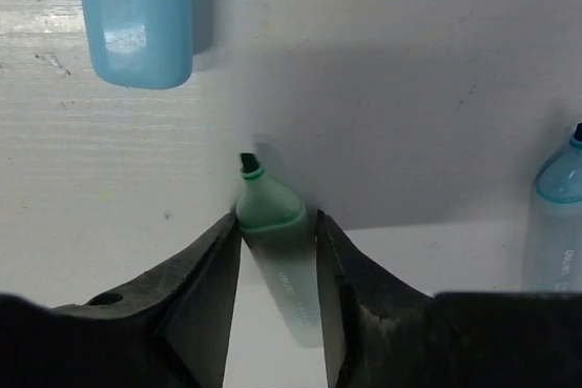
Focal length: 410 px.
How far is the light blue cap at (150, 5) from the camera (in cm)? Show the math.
Physical size ~ 2.3 cm
Edge pixels: (82, 6), (191, 5)
Size in the image = sqrt((191 - 82)**2 + (6 - 5)**2) = 109 px
Distance from the camera = focal length * physical size / size in the image = 410 * 2.3 / 109 = 8.7 cm
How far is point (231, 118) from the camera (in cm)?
12.3
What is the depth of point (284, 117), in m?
0.123
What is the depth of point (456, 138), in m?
0.128
